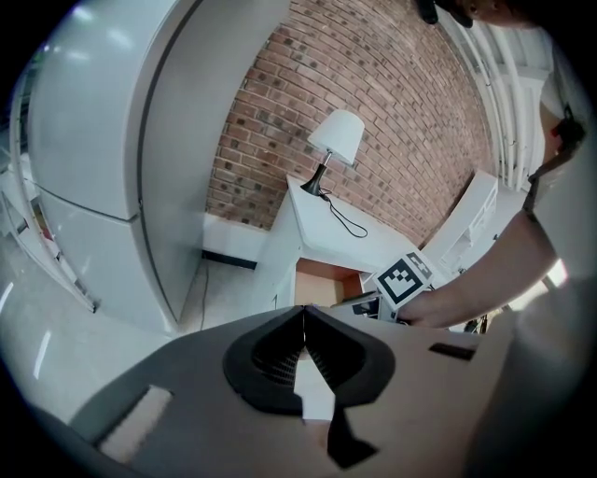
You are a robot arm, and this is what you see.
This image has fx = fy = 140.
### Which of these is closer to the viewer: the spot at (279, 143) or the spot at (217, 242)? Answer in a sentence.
Between the spot at (279, 143) and the spot at (217, 242), the one closer to the camera is the spot at (279, 143).

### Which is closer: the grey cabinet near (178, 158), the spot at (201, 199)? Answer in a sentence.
Of the grey cabinet near (178, 158) and the spot at (201, 199), the shallower in depth is the grey cabinet near (178, 158).

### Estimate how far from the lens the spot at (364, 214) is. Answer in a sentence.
Along the camera's viewing axis, the spot at (364, 214) is 916 millimetres out.

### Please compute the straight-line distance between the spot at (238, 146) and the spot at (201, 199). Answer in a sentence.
The distance of the spot at (238, 146) from the spot at (201, 199) is about 329 millimetres.

